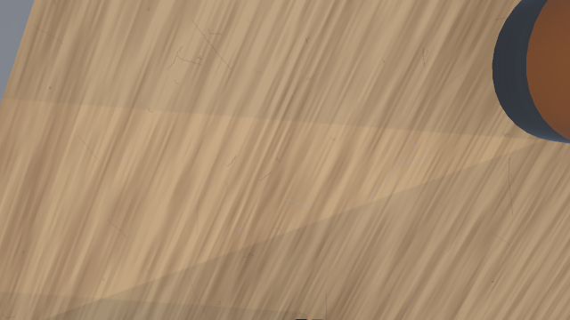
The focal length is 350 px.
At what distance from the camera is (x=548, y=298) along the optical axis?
0.122 m

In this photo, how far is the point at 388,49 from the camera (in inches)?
4.17

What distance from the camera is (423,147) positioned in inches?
4.39

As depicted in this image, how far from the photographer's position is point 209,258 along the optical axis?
0.116 meters

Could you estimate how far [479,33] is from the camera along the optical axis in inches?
4.17

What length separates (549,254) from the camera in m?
0.119

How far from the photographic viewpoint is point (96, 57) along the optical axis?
0.104 m

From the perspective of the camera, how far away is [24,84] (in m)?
0.105

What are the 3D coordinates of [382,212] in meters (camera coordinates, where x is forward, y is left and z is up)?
(0.115, -0.032, -0.018)

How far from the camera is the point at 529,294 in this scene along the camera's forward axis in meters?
0.122
